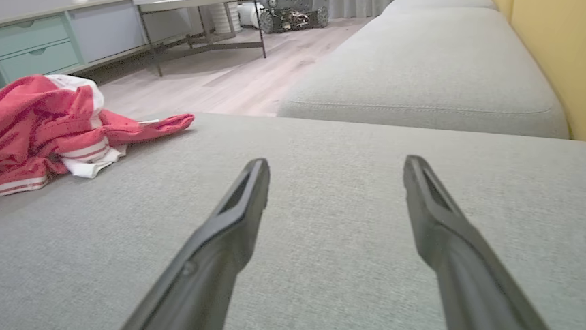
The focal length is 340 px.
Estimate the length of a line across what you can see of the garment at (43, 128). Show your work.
Actual size: about 13.4 cm
Edges: (32, 76), (54, 175)
Apparent size = sqrt((54 - 32)^2 + (175 - 76)^2) = 101 px
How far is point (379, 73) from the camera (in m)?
0.714
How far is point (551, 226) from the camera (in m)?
0.260
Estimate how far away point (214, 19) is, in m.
3.253
